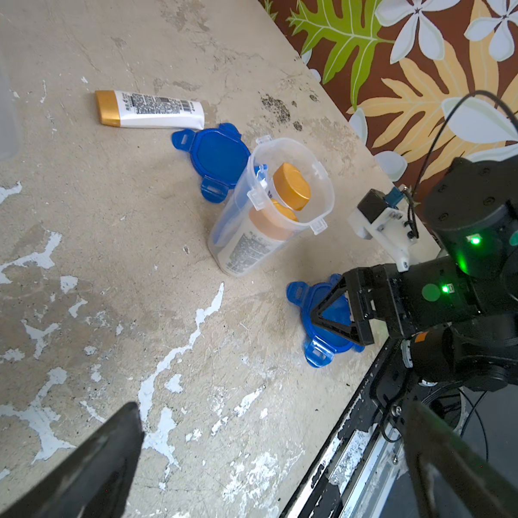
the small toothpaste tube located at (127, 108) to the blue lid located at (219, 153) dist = 11.4 cm
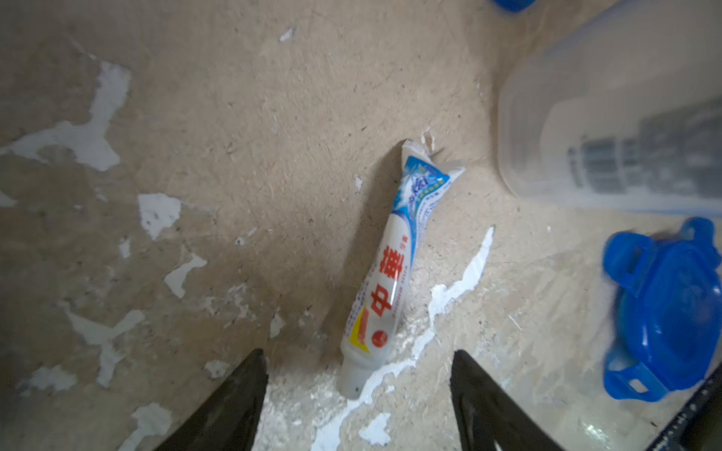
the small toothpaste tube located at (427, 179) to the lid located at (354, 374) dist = 7.7 cm
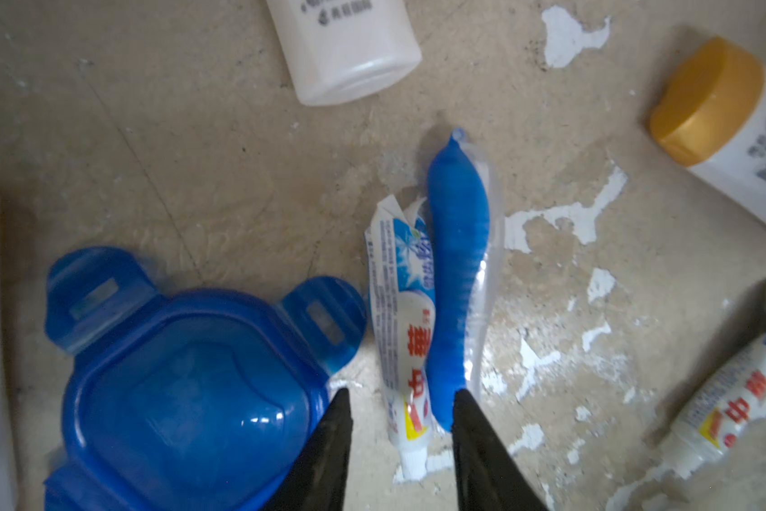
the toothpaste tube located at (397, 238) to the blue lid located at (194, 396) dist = 8.9 cm
